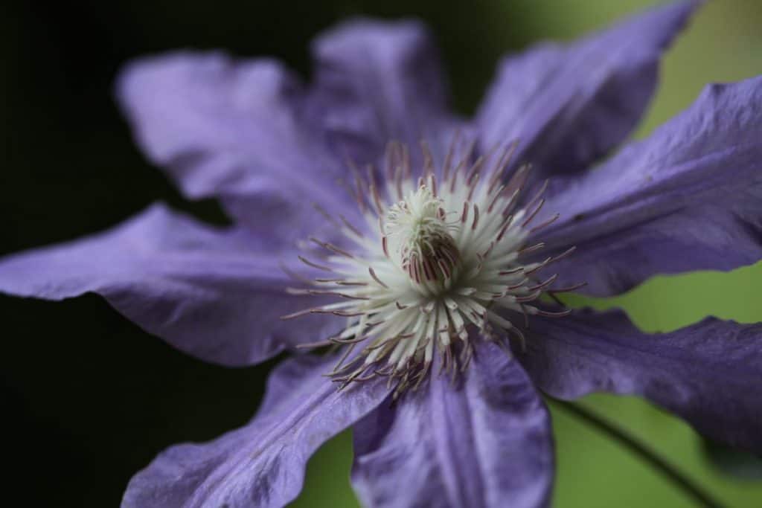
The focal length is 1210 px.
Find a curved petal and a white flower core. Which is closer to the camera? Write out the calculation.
Curved petal: pixel (233, 138), depth ≈ 19.2 cm
White flower core: pixel (431, 268), depth ≈ 16.1 cm
Comparison: 16.1 < 19.2
Answer: white flower core
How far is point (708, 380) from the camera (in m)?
0.145
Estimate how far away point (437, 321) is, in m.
0.163
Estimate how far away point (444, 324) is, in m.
0.161
